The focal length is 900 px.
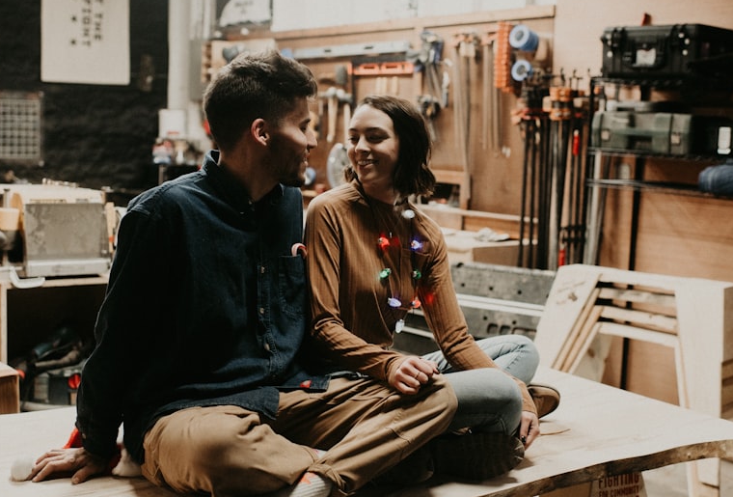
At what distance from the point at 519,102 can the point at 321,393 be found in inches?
124

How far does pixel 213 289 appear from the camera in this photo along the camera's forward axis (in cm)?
179

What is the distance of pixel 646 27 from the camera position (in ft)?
12.7

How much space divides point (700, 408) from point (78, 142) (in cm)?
580

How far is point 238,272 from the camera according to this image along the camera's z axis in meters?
1.85

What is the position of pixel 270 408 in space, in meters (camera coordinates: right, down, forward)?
(-0.19, 0.32, 1.80)

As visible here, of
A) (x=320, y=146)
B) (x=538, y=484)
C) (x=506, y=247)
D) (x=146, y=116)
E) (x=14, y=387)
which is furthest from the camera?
(x=146, y=116)

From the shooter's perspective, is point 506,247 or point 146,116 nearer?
point 506,247

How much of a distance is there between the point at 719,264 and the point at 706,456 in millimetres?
2069

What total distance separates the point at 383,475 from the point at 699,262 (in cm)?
276

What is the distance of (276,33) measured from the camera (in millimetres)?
6751

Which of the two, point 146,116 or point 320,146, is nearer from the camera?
point 320,146

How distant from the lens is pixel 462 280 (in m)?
4.29

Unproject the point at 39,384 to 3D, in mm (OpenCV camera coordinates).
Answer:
(-1423, 591, 3870)

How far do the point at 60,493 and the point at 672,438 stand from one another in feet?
4.66

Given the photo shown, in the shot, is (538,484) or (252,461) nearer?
(252,461)

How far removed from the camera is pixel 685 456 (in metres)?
2.16

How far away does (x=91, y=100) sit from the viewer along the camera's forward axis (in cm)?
758

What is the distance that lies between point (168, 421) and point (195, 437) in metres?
0.12

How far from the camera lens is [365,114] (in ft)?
7.24

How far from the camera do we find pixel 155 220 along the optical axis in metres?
1.75

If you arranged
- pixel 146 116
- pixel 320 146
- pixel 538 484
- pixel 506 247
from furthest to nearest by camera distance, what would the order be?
1. pixel 146 116
2. pixel 320 146
3. pixel 506 247
4. pixel 538 484

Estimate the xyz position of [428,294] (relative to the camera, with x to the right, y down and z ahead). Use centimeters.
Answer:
(15, 11, 220)
